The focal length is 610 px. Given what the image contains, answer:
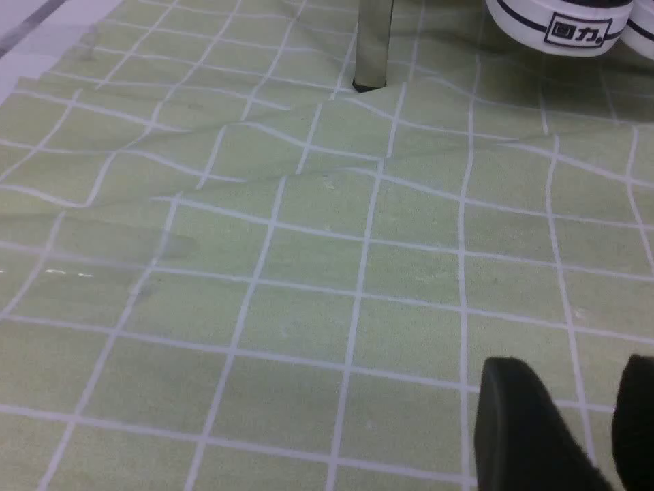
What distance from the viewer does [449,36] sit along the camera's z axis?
469 mm

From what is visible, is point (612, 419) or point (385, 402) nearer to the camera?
point (612, 419)

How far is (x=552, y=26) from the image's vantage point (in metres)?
0.313

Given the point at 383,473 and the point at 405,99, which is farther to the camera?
the point at 405,99

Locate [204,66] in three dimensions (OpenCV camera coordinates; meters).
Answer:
(-0.083, -0.121, 0.420)

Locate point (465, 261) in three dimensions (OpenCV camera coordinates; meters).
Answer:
(0.068, 0.008, 0.302)

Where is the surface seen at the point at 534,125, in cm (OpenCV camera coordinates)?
(13.2, -7.6, 39.3)

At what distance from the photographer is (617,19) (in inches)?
12.27

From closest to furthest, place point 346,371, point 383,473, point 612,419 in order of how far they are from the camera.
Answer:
point 612,419 < point 383,473 < point 346,371

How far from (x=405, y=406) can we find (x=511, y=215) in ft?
0.441

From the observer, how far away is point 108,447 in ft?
0.738

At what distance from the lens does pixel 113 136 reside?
35.7 centimetres

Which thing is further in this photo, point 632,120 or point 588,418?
point 632,120

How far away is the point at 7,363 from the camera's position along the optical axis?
0.246 m

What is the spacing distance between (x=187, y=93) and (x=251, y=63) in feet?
0.187

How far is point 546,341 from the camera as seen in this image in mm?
271

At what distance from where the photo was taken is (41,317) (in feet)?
0.865

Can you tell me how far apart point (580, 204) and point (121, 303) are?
24.4 cm

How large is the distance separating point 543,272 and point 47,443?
0.750 feet

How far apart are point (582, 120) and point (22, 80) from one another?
0.359 metres

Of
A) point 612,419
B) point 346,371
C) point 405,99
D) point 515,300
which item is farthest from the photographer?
point 405,99

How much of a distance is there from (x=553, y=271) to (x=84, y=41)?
345 mm

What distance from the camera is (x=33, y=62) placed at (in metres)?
0.410
